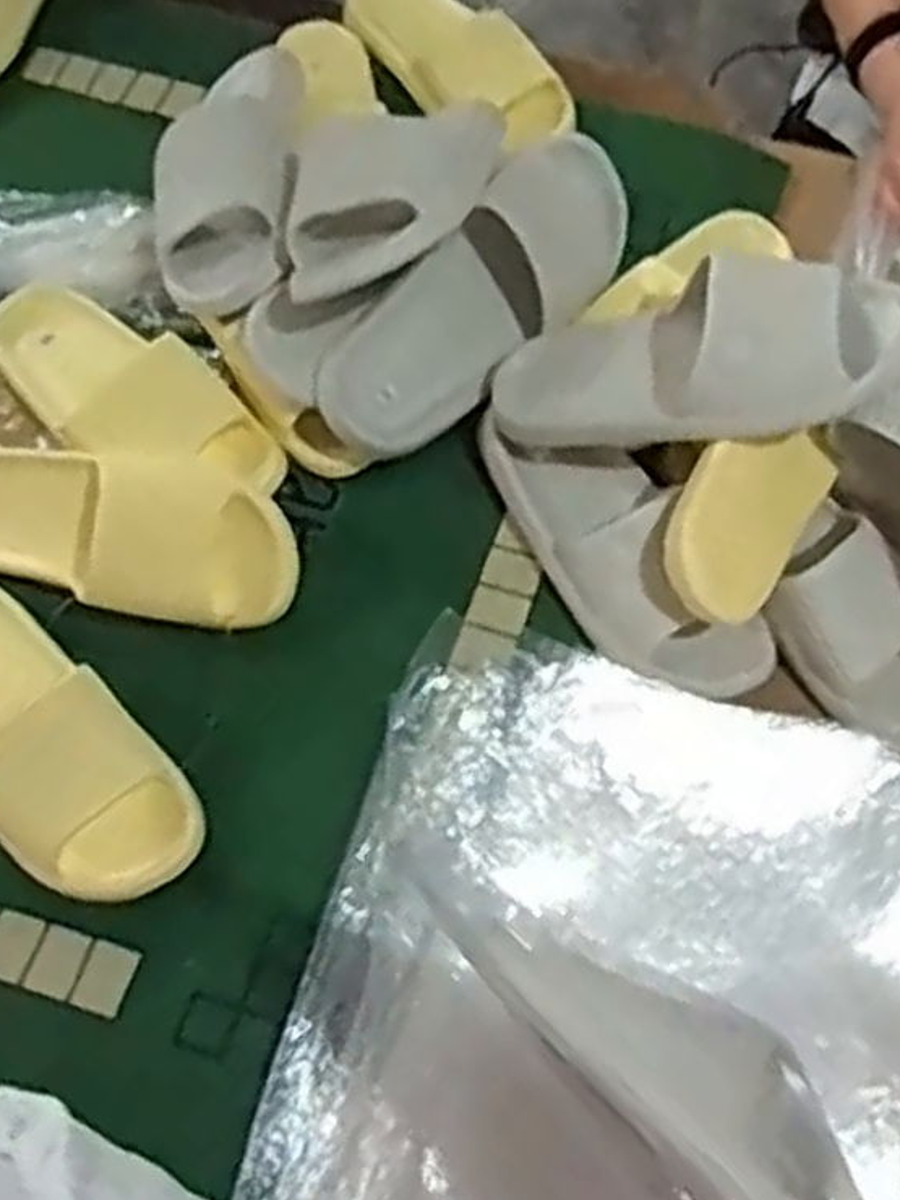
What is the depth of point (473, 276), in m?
0.842
